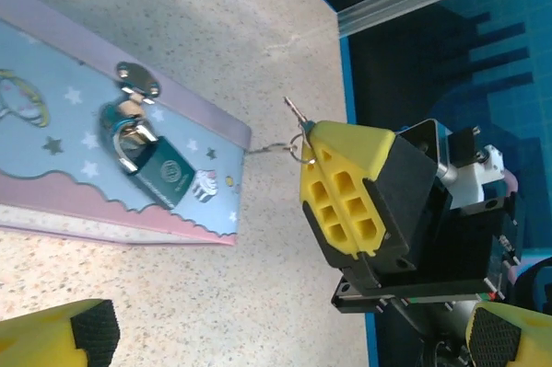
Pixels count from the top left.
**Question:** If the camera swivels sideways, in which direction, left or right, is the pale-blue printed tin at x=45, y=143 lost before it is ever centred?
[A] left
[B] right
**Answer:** B

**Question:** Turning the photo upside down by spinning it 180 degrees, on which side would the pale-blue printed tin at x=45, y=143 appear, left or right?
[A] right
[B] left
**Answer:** A

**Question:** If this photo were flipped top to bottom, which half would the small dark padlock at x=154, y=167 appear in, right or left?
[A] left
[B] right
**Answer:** A

